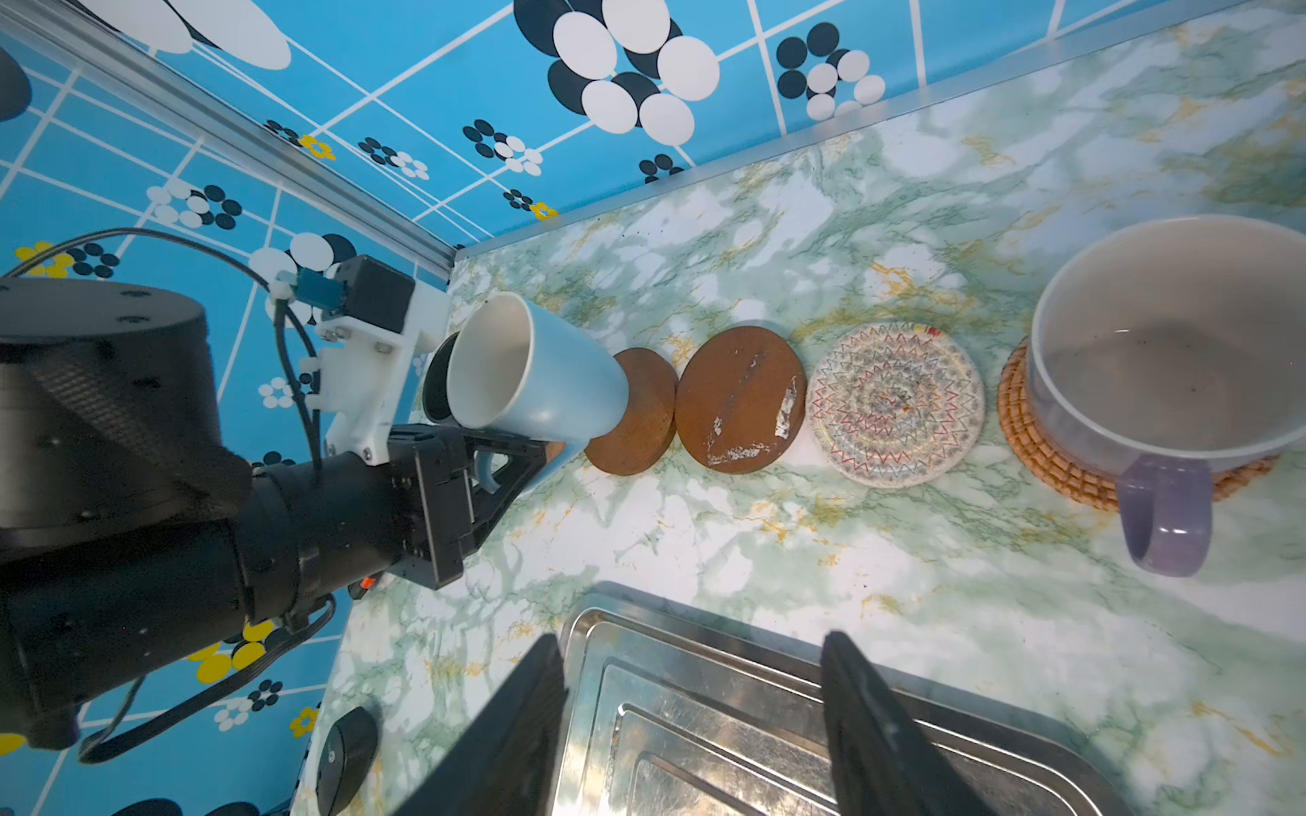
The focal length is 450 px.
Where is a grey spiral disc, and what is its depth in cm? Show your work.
Pixel: (893, 403)
Endpoints: (896, 323), (896, 487)
Apparent size = 487 - 323 = 164 px
Real size ≈ 10.2 cm
Depth = focal length * real size / apparent size = 450 * 10.2 / 164 = 28.0 cm
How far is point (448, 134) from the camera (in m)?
0.517
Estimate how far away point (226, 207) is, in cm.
54.6
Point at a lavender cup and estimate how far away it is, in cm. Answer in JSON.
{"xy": [1165, 354], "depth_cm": 22.4}
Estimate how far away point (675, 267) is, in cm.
44.0
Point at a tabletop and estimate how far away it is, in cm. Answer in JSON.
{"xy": [777, 565], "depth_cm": 30.7}
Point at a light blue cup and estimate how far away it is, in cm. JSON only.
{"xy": [538, 375], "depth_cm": 26.9}
